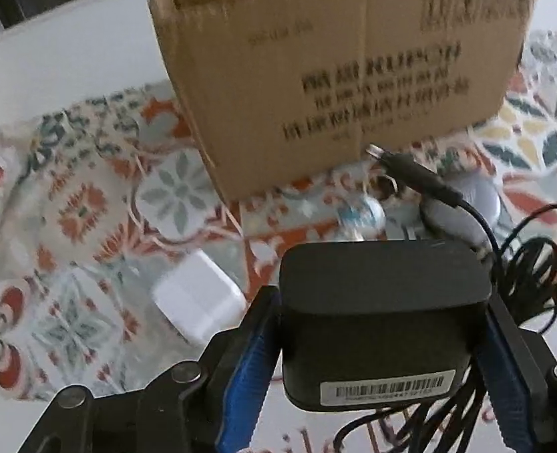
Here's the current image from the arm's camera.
Hey, which is nearer the camera, the surface at <476, 246> or the surface at <355, 379>? Answer: The surface at <355, 379> is closest.
Camera distance of the surface at <298, 180>? Answer: It's roughly 0.289 m from the lens.
how much behind the surface at <377, 391> is the surface at <272, 187> Answer: Approximately 0.190 m.
how far between the surface at <513, 300> and the surface at <377, 391> Answer: ~0.057 m
Please report the distance between the lens and the surface at <513, 300>. Answer: Estimated at 0.117 m.
